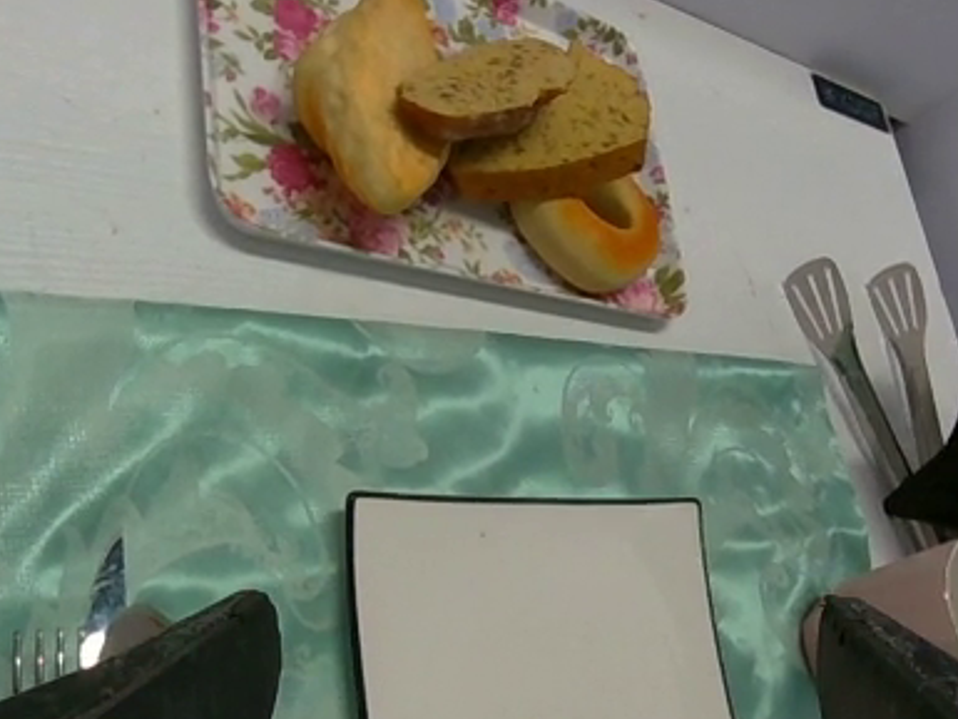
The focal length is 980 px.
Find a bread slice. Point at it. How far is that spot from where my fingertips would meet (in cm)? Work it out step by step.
Where the fingertips would meet: pixel (543, 617), depth: about 14.9 cm
Bread slice: pixel (583, 143), depth: about 50.7 cm
Ahead = object depth - fingertip depth = 50.7 - 14.9 = 35.8 cm
Right of the fingertips: about 0.8 cm
Down from the fingertips: about -20.6 cm
Straight-line distance = sqrt(ahead^2 + right^2 + down^2) = sqrt(35.8^2 + 0.8^2 + (-20.6)^2) = 41.3 cm
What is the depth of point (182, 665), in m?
0.111
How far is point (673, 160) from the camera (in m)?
0.671
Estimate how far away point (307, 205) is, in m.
0.467
